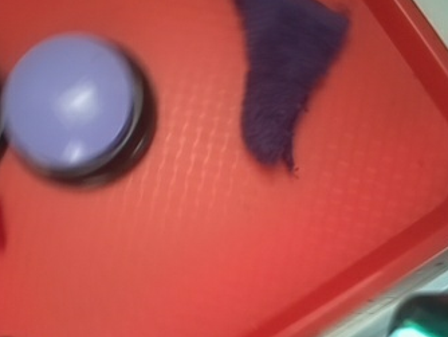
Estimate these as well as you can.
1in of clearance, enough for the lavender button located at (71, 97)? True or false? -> false
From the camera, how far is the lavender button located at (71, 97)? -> 231mm
